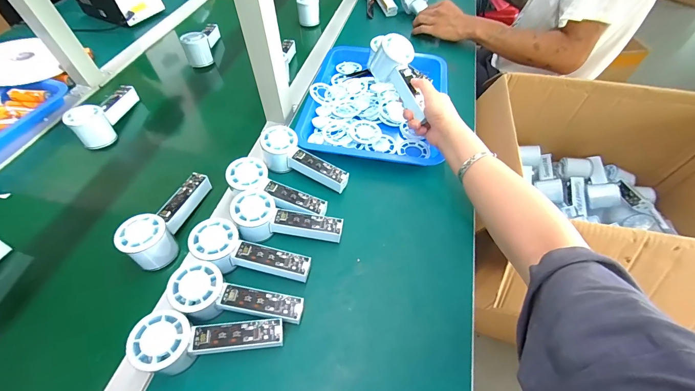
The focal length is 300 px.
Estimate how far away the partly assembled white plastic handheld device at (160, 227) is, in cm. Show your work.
Endpoints: (118, 250), (211, 185)
Actual span ≈ 16.5 cm
Span in the image = √((211 − 118)² + (250 − 185)²) = 113 px
Distance = focal length × actual span ÷ span in the image = 300 × 16.5 ÷ 113 = 43.8 cm
